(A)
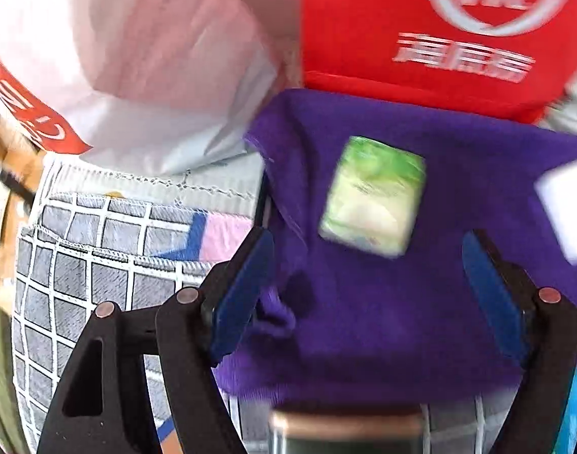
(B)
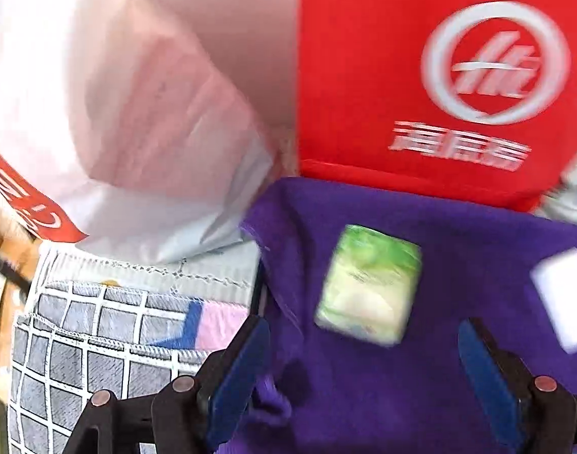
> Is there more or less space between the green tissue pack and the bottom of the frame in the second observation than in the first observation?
less
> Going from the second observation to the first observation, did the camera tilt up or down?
down
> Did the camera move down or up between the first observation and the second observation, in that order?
up
